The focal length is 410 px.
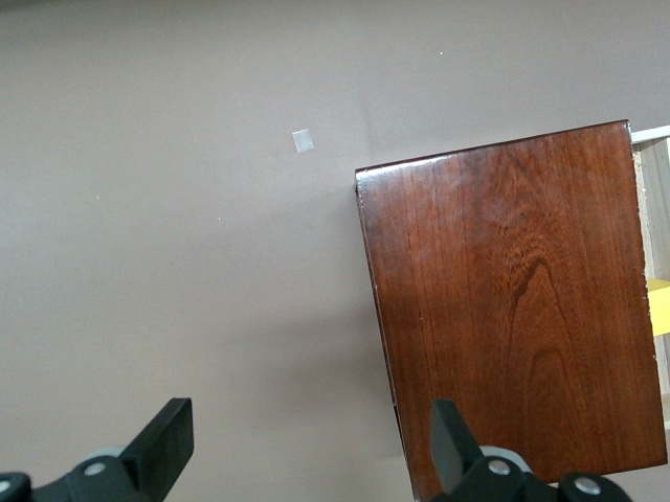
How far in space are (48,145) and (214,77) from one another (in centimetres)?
26.3

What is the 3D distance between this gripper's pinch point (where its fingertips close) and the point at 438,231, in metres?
0.26

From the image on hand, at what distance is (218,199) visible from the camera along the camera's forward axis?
588 millimetres

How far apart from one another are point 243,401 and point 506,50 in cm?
63.5

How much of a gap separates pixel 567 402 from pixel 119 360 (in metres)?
0.60

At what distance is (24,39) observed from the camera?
0.57 meters

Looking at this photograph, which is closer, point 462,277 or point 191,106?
point 462,277

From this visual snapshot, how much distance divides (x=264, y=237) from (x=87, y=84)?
33.3cm

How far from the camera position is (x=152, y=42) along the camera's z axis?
0.56 metres

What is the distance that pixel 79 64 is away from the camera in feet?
1.87

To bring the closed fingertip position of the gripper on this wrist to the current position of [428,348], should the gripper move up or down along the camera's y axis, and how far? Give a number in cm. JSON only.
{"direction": "down", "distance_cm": 2.8}

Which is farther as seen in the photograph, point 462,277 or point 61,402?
point 61,402

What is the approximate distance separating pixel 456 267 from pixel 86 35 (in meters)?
0.60

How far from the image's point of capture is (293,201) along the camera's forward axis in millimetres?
586

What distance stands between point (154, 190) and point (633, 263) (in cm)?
59.4

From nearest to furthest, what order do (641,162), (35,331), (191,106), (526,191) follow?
(526,191)
(641,162)
(191,106)
(35,331)

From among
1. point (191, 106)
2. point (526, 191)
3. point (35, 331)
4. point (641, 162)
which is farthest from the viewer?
point (35, 331)

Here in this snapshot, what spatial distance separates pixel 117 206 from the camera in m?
0.59

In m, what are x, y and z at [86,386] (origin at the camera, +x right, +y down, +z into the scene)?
(-0.390, 0.203, 0.622)

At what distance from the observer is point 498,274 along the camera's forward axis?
38.4 centimetres

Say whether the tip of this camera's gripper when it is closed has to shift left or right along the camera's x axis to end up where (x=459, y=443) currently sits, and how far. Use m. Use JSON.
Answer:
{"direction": "right", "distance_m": 0.045}

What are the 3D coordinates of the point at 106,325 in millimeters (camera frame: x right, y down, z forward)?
(-352, 107, 611)

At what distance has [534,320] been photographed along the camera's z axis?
0.39m

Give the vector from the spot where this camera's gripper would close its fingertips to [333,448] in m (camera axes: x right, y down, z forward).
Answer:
(0.003, 0.235, 0.459)

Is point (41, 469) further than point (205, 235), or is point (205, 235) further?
point (41, 469)

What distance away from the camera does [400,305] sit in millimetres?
389

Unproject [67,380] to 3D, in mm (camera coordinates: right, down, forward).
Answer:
(-419, 193, 622)
